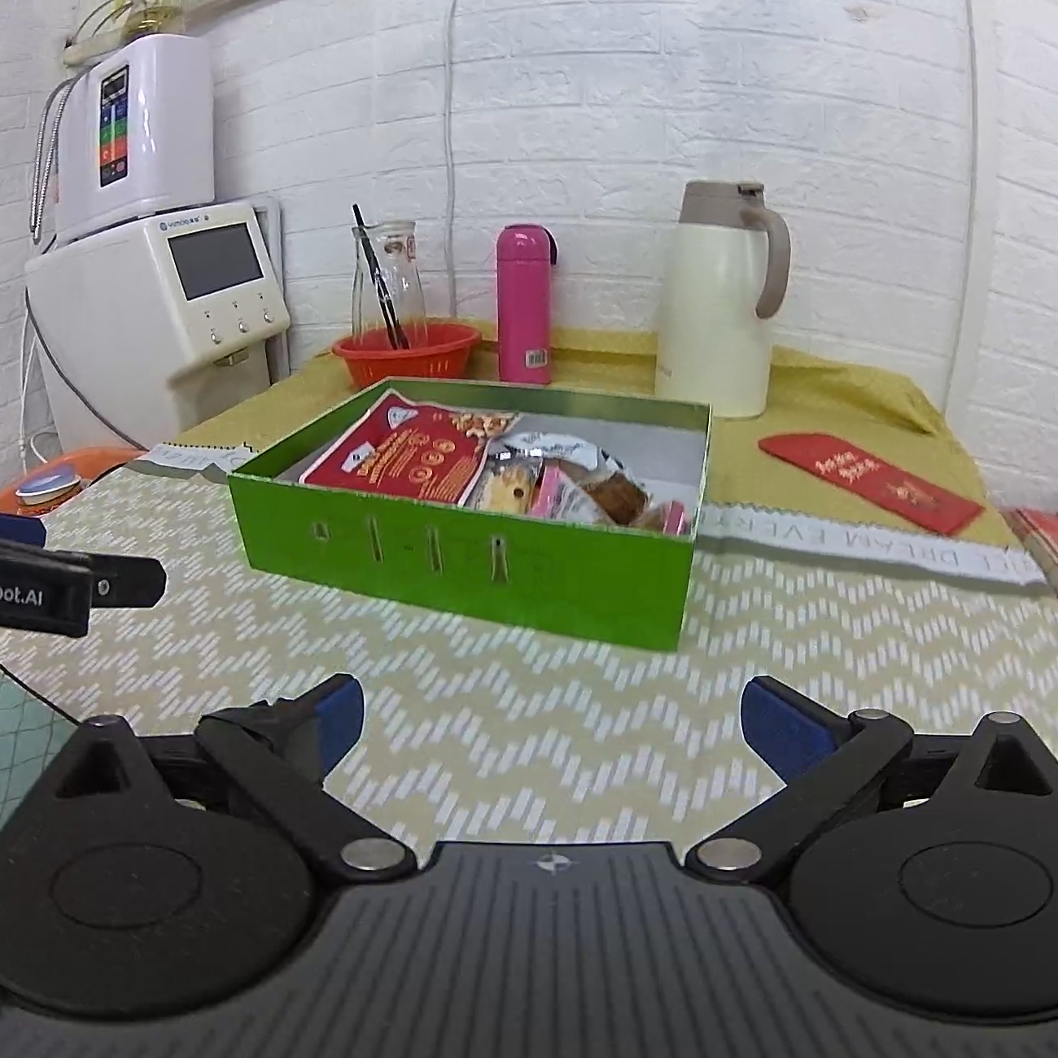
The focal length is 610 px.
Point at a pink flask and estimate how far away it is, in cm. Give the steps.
Location: (526, 306)
Edge pixels: (496, 304), (550, 304)
Span in pixels = 550 - 496 = 54 px
Real span: about 6.3 cm
Depth = focal length * real span / span in pixels = 610 * 6.3 / 54 = 71.2 cm
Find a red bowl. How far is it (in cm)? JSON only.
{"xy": [410, 359], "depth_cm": 64.1}
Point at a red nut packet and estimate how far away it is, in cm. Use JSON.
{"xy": [408, 456], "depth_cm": 37.9}
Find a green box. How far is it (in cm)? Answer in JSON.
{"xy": [473, 570], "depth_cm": 31.1}
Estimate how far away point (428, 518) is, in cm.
30.1
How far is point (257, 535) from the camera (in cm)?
34.9
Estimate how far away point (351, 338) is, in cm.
72.1
